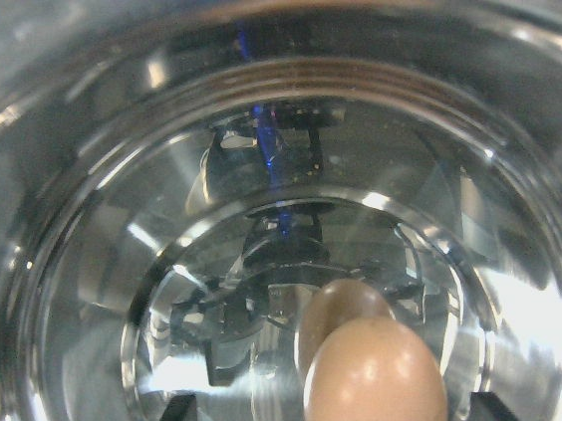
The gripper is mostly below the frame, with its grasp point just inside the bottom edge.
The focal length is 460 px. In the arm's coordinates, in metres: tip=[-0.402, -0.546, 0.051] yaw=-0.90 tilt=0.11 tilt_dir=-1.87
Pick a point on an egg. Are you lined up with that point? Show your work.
Egg: at (375, 400)
Where the gripper would land: (325, 388)
Gap right in the image ≈ 0.005 m
Gap up in the image ≈ 0.028 m, after correcting for the viewing angle (in raw pixels, the point is below the landing spot)
Image right, in the arm's axes = (cos(yaw), sin(yaw)) = (cos(-0.90), sin(-0.90)) = (0.622, -0.783)
Image up, in the arm's axes = (-sin(yaw), cos(yaw)) = (0.783, 0.622)
Move = gap right * image right + gap up * image up = 0.005 * (0.622, -0.783) + 0.028 * (0.783, 0.622) = (0.025, 0.014) m
New position = tip + move = (-0.402, -0.546) + (0.025, 0.014) = (-0.377, -0.532) m
Length of the move = sqrt(0.025^2 + 0.014^2) = 0.029 m
Lined up (within 0.02 m)? 0.029 >= 0.02, so no
